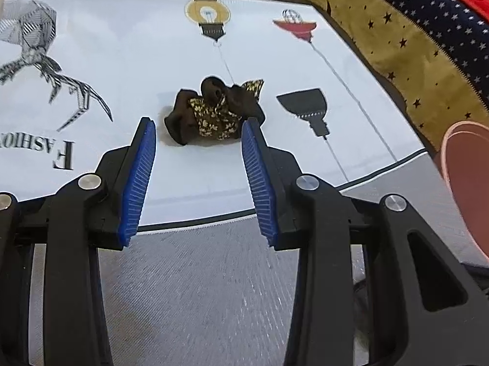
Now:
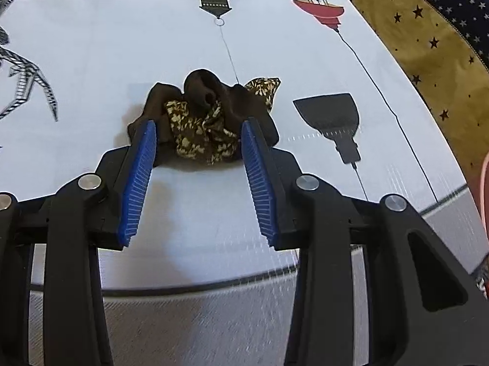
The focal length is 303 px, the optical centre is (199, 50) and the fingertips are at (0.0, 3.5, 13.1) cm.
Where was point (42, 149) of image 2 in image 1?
[106, 141]
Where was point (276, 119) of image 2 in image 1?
[263, 106]
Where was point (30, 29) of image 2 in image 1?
[75, 59]
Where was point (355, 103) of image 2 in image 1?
[324, 95]
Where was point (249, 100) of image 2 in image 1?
[243, 93]
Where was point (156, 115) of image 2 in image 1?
[182, 110]
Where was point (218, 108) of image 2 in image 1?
[224, 99]
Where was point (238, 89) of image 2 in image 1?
[236, 87]
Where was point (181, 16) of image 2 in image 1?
[187, 41]
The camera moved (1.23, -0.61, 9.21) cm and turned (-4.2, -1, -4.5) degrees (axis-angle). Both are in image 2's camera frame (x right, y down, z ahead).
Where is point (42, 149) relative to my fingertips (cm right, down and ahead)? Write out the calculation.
In image 1: (106, 141)
Lens distortion: too large to triangulate
Estimated depth: about 15.4 cm
Right of the camera: about -9.3 cm
Down from the camera: about 5.9 cm
Offset = (right, down, depth) - fingertips = (-9.3, 5.9, 15.4) - (0.0, 3.5, 13.1) = (-9.3, 2.4, 2.3) cm
Between the fingers? no
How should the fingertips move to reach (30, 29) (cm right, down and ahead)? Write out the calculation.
In image 1: (75, 59)
Lens distortion: too large to triangulate
Estimated depth: about 22.8 cm
Right of the camera: about -14.3 cm
Down from the camera: about -1.7 cm
Offset = (right, down, depth) - fingertips = (-14.3, -1.7, 22.8) - (0.0, 3.5, 13.1) = (-14.3, -5.2, 9.7) cm
Between the fingers? no
